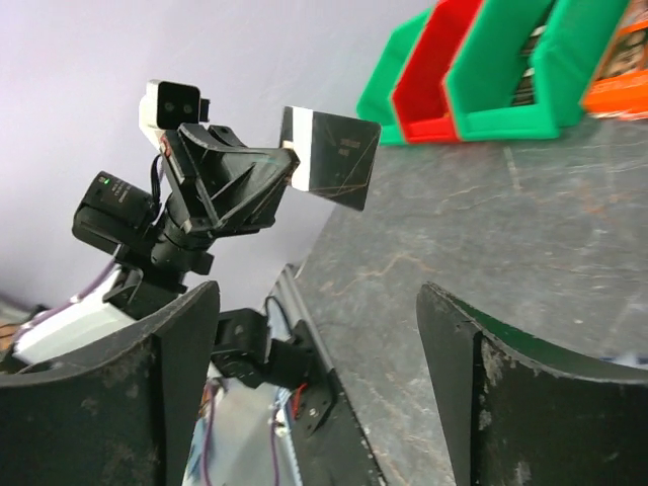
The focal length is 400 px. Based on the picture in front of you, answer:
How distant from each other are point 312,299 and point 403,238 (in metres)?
0.229

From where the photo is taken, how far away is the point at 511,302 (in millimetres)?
330

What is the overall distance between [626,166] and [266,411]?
575 millimetres

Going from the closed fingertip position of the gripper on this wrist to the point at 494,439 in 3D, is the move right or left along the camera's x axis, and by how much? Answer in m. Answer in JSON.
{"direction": "right", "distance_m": 0.040}

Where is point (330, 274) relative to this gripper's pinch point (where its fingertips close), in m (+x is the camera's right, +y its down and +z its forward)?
(0.016, 0.032, 0.501)

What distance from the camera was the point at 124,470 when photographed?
79 millimetres

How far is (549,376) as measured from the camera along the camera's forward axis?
66 mm

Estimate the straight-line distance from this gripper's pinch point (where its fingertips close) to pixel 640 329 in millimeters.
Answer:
222

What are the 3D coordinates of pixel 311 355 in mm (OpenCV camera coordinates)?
(-16, 159, 568)

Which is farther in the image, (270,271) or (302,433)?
(270,271)

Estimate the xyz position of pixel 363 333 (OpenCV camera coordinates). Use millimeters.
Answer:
(53, 112, 500)

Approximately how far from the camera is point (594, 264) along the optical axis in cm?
28.2

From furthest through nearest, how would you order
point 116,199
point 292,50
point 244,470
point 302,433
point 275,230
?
point 275,230, point 292,50, point 244,470, point 302,433, point 116,199

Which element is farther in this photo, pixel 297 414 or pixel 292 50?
pixel 292 50

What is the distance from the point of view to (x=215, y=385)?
0.911 meters

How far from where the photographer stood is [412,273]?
1.520 ft

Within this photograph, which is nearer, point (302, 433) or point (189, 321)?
point (189, 321)

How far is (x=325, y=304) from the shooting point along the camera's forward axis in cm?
62.6

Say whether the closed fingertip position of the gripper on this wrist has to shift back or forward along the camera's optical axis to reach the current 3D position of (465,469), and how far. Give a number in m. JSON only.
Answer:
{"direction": "back", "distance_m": 0.046}

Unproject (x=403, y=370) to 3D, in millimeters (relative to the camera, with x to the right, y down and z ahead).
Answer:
(84, 130, 410)

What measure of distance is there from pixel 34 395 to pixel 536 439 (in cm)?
8.0

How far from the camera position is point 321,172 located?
10.37 inches

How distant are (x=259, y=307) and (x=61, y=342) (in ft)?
1.493

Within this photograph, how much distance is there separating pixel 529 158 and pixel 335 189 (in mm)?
230

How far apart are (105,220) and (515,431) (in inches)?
14.71

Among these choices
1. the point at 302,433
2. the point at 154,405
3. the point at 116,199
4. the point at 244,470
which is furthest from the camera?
the point at 244,470

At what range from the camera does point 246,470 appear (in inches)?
24.42
